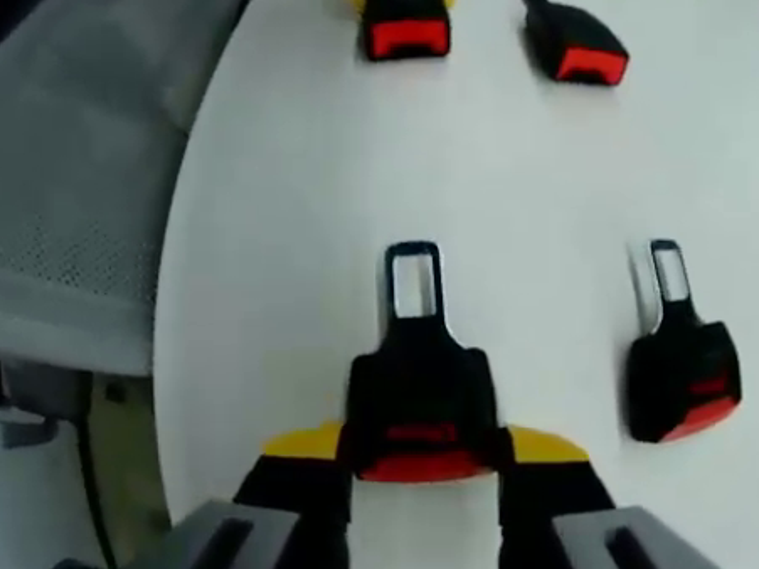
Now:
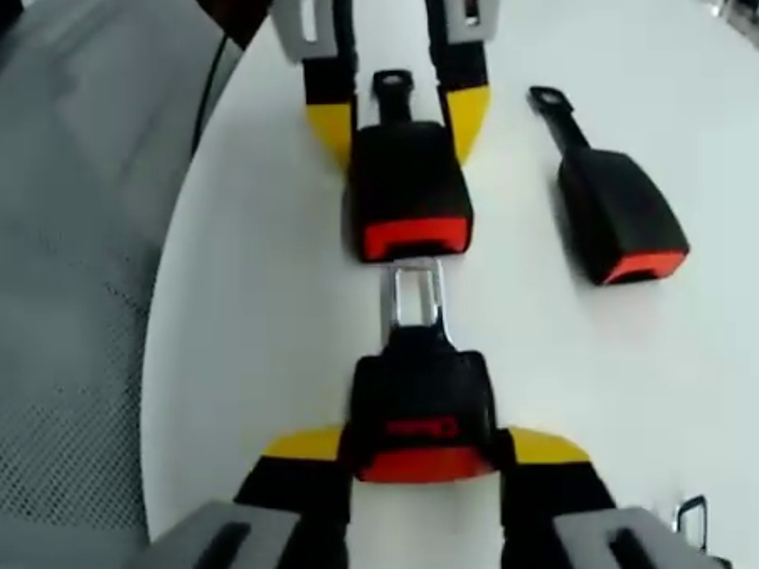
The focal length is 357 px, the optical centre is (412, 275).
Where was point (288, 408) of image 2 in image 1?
[305, 151]
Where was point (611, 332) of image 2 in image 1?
[569, 114]
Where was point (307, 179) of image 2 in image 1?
[329, 27]
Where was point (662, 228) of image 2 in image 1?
[605, 41]
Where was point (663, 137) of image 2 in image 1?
[629, 18]
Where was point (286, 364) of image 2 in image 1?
[307, 125]
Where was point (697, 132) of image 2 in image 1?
[666, 23]
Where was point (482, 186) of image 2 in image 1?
[464, 27]
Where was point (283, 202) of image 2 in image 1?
[311, 40]
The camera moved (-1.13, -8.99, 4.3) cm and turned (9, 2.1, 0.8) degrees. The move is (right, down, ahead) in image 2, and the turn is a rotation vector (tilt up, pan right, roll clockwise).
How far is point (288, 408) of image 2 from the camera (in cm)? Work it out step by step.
Match in image 1: (305, 151)
Lens distortion: too large to triangulate
Depth ≈ 13.3 cm
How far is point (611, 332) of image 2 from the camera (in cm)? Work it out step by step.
Match in image 1: (569, 114)
Lens distortion: too large to triangulate
Depth ≈ 14.6 cm
